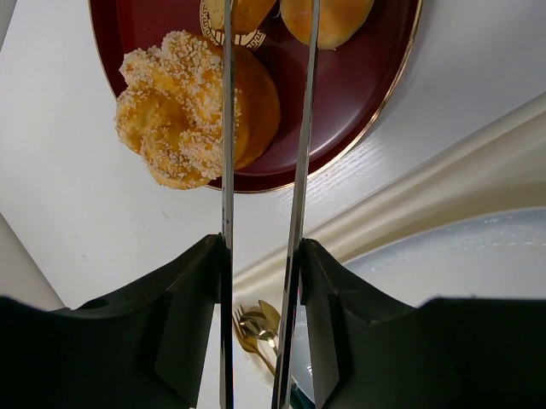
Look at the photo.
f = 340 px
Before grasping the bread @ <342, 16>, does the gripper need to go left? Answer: no
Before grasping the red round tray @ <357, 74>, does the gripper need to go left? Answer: no
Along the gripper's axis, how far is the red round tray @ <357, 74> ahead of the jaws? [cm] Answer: 15.2cm along the approach axis.
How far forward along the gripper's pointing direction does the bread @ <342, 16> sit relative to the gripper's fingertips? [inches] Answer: The bread @ <342, 16> is 5.8in ahead.
